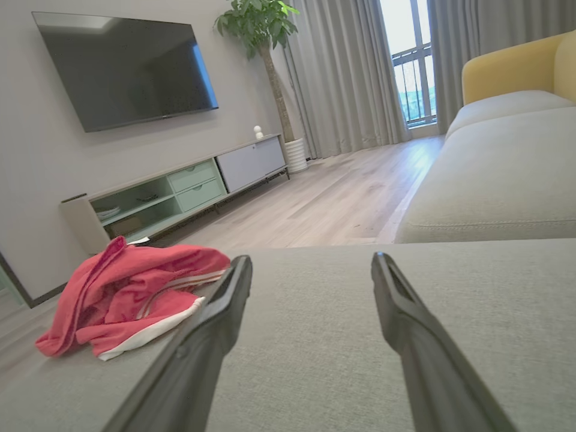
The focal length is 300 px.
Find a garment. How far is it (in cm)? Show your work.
Position in the image: (127, 299)
Edge pixels: (47, 355), (194, 246)
Span in pixels = √((194 - 47)² + (355 - 246)²) = 183 px
Real span ≈ 24.8 cm
Distance = focal length · real span / span in pixels = 300 · 24.8 / 183 = 40.7 cm
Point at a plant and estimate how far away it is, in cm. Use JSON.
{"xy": [255, 21], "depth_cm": 284.9}
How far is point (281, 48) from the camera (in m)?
3.682
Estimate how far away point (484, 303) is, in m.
0.265
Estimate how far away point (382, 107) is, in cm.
351.0
